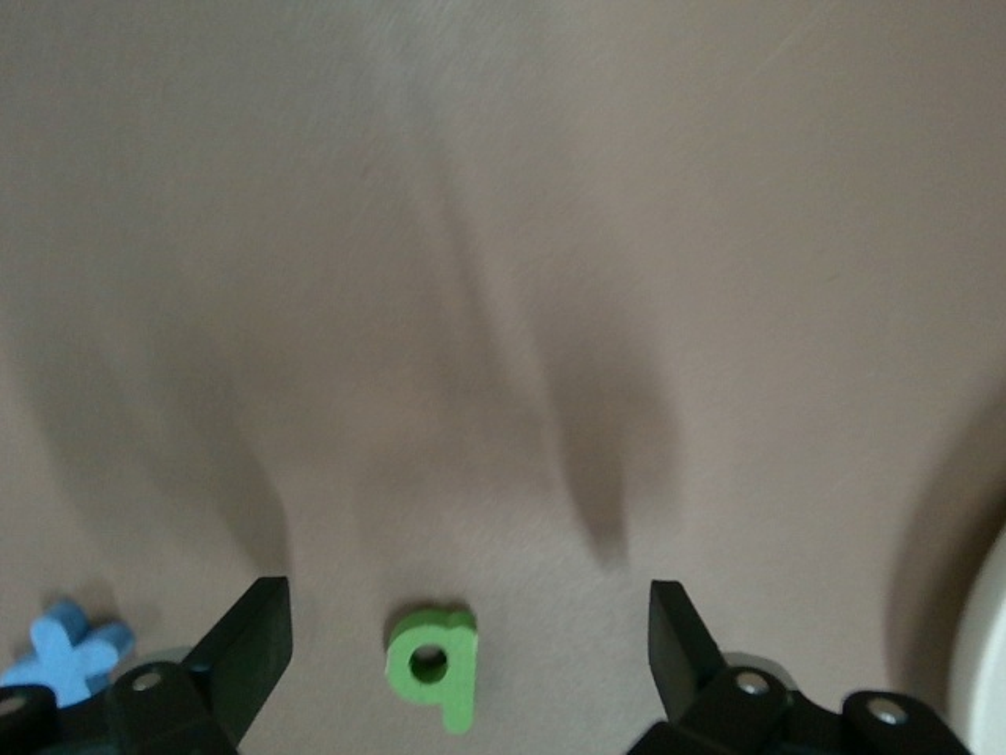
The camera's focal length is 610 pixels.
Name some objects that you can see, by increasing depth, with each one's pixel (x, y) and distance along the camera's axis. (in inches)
- blue star toy: [76, 661], 6.1 in
- green letter toy: [431, 655], 6.6 in

